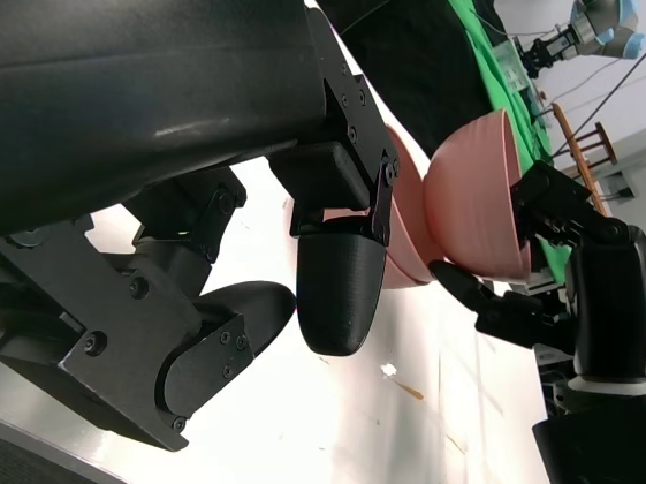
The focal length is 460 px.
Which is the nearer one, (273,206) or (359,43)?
(273,206)

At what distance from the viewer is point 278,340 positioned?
0.890ft

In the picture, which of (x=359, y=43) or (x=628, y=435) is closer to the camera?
(x=628, y=435)

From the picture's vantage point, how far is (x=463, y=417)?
1.471 ft

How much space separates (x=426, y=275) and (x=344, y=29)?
0.838 m

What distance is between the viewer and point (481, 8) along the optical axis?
1.174m

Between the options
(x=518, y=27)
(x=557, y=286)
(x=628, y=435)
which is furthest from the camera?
(x=518, y=27)

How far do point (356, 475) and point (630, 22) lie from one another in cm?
157.4

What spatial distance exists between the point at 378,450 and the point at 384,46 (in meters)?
0.911

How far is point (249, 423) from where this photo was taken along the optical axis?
0.751 feet

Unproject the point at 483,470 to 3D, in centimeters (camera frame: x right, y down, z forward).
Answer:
(15.7, 22.4, 43.9)

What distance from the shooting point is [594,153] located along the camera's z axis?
1.333 metres

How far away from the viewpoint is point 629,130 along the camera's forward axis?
2141mm

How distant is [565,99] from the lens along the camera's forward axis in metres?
1.994

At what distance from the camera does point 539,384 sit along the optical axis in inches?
29.46

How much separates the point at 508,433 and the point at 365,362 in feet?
1.010

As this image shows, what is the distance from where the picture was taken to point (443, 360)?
0.464 m

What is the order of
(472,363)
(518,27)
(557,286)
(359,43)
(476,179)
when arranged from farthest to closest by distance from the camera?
(518,27)
(557,286)
(359,43)
(472,363)
(476,179)

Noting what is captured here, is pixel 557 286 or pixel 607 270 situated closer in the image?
pixel 607 270

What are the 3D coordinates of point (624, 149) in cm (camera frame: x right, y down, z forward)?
(112.1, -34.5, 165.4)

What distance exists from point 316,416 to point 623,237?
20.0 cm

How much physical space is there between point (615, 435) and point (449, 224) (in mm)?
152

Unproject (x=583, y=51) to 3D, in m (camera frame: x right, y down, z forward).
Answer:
(0.766, -0.561, 1.314)
